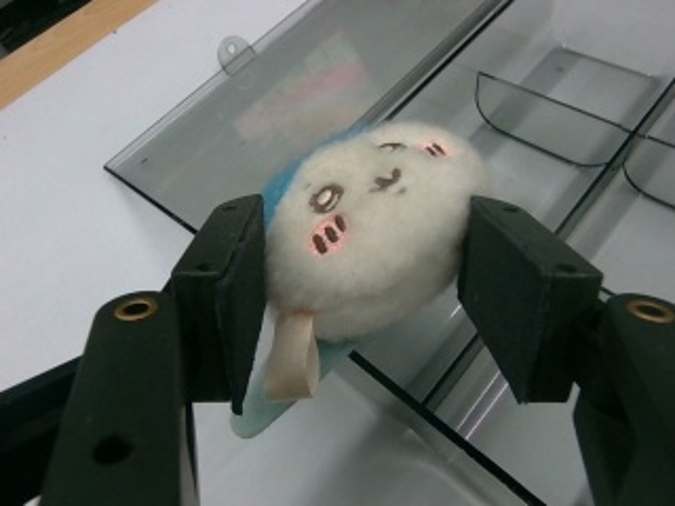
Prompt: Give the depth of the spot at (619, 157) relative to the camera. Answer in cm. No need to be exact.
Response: The camera is 15 cm from the spot at (619, 157).

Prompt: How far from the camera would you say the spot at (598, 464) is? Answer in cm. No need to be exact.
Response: Roughly 6 cm from the viewpoint.

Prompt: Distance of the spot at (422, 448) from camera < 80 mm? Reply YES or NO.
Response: NO.

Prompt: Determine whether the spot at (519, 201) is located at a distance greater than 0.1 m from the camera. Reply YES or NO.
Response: YES.

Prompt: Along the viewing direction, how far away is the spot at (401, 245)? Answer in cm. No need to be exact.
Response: Somewhere near 8 cm.

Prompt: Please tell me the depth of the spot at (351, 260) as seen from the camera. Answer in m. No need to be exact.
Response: Maybe 0.08 m.

